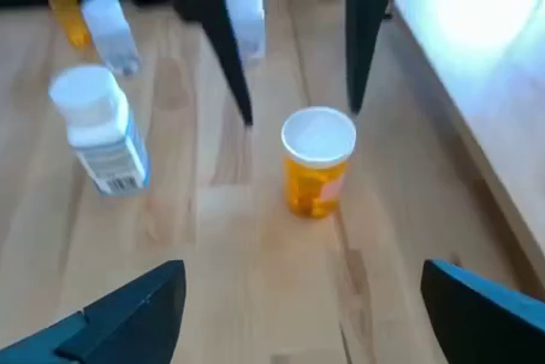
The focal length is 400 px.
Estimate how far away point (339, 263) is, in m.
0.258
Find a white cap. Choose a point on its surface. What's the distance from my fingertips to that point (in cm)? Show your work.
Where the fingertips would meet: pixel (317, 285), depth ≈ 10.9 cm
White cap: pixel (84, 91), depth ≈ 23.7 cm
Ahead = object depth - fingertip depth = 23.7 - 10.9 = 12.8 cm
Right of the fingertips ≈ -12.8 cm
Down from the fingertips ≈ -9.5 cm
Total distance = sqrt(ahead^2 + right^2 + down^2) = sqrt(12.8^2 + (-12.8)^2 + (-9.5)^2) = 20.4 cm
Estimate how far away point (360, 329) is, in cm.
23.3
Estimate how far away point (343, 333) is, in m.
0.232
